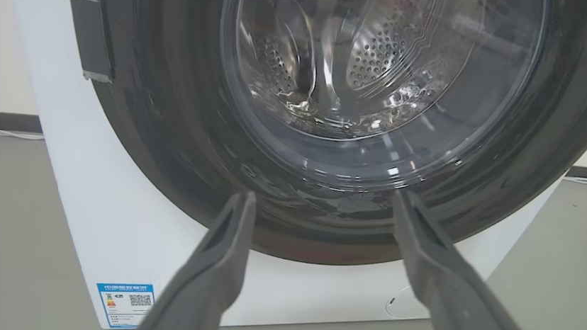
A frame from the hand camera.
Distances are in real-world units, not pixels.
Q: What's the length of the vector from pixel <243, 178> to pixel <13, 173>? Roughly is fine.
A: Around 722 mm.
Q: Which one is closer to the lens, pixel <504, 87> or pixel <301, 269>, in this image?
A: Pixel <504, 87>.
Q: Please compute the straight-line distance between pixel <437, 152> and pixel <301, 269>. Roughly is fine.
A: Around 239 mm.
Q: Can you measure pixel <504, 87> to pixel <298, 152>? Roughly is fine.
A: Around 228 mm.
